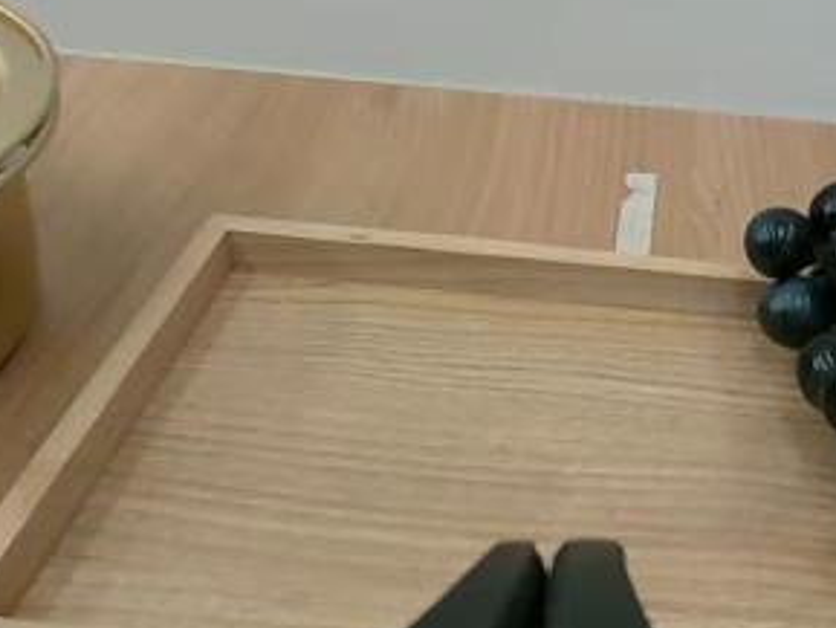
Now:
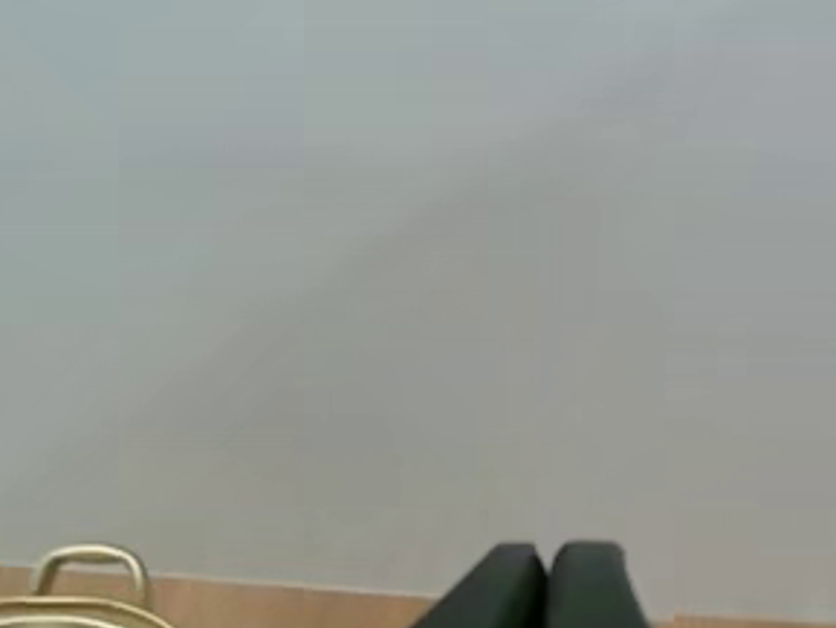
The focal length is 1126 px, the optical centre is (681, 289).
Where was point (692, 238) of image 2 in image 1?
out of view
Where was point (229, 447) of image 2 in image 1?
out of view
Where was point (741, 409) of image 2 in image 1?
out of view
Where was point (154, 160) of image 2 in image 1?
out of view
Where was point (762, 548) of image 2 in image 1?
out of view
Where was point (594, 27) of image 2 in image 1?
out of view
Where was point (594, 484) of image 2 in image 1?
out of view
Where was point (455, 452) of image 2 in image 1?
out of view
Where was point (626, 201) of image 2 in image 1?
out of view
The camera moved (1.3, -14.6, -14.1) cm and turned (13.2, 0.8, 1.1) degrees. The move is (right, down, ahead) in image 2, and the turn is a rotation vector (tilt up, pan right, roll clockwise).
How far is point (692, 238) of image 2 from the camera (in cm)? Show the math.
Match in image 1: out of view, so can't triangulate
Depth by eye ≈ 54.0 cm
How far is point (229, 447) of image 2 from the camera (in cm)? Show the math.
Match in image 1: out of view, so can't triangulate
Depth by eye ≈ 59.1 cm
